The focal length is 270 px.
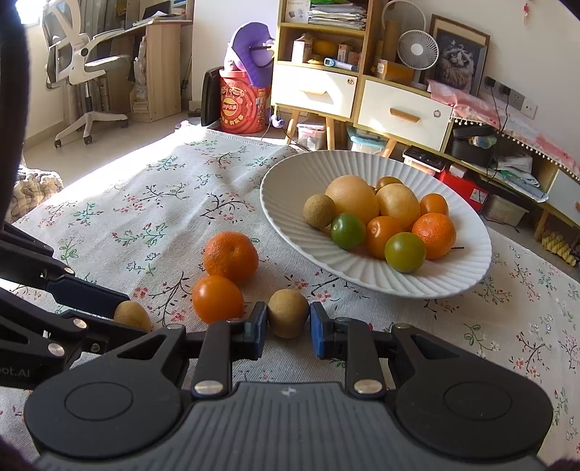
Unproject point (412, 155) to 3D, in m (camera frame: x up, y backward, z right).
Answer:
(0.367, -0.973, 0.509)

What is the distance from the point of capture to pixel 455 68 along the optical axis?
0.825m

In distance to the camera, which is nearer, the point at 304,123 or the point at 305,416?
the point at 305,416

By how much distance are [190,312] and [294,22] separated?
3.885ft

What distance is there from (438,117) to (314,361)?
1.028 metres

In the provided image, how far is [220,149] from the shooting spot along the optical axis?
34.7cm

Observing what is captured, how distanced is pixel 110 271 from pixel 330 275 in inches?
6.68

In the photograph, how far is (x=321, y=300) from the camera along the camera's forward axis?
0.181m

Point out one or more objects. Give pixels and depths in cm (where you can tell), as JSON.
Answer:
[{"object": "smooth orange", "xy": [218, 299], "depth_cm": 14.9}, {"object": "white ribbed bowl", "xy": [286, 174], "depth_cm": 24.3}, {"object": "rough mandarin", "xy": [231, 256], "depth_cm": 16.9}, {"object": "office chair", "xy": [83, 65]}, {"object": "red bucket", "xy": [241, 105], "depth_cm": 119.7}]

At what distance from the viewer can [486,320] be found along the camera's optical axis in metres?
0.171

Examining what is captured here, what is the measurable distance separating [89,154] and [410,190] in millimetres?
1544

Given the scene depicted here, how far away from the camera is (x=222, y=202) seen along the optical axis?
24.0cm

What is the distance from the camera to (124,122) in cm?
138.6

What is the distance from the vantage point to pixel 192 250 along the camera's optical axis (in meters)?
0.203

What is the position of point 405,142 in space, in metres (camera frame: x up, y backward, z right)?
(0.412, -0.951, 0.471)

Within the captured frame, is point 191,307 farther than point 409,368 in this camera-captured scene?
Yes

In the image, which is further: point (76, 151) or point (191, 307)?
point (76, 151)

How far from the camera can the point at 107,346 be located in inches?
3.88
